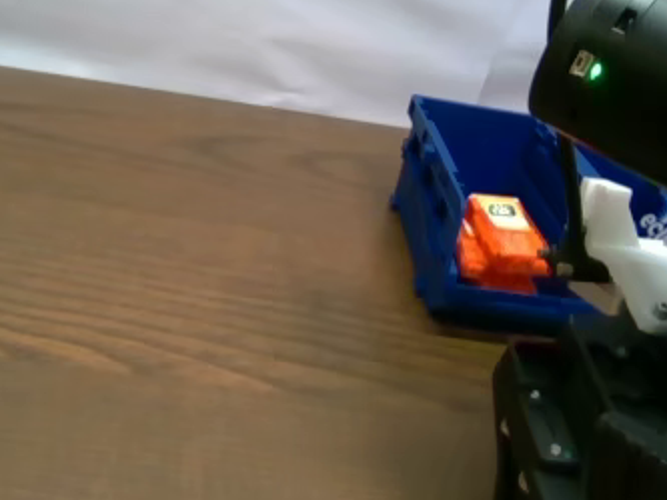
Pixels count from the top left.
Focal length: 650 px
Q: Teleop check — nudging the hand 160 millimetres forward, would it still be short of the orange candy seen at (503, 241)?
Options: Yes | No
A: Yes
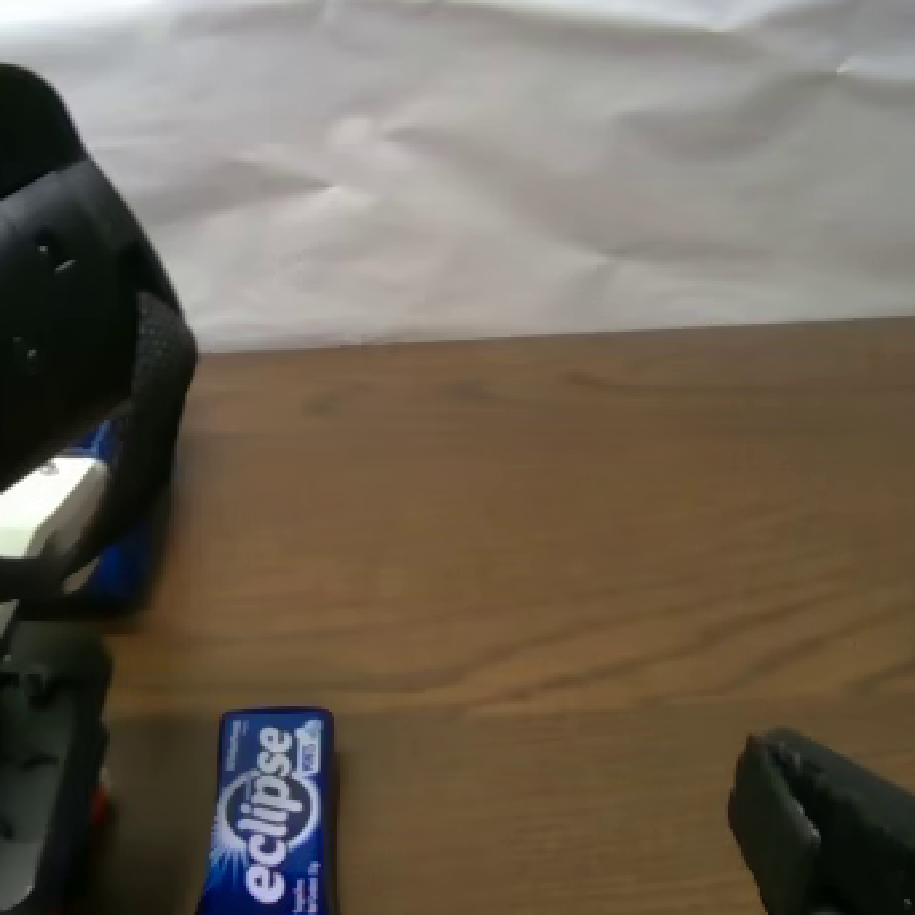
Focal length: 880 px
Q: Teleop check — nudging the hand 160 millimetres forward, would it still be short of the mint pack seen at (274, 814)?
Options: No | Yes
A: No
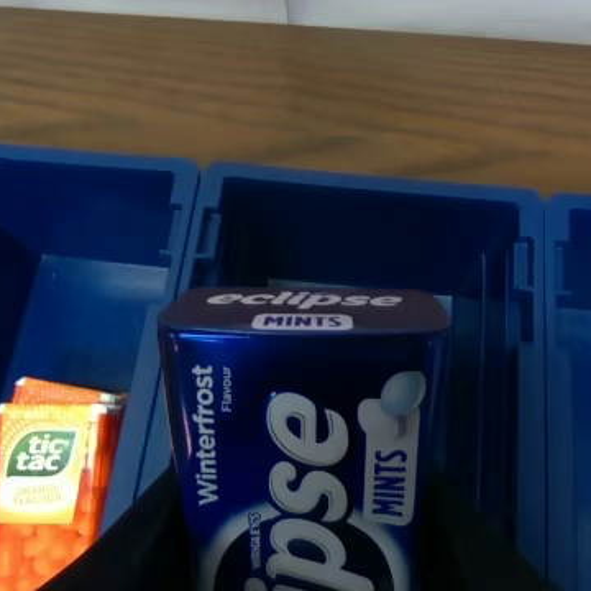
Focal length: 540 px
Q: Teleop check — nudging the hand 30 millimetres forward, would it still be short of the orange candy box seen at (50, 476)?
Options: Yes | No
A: Yes
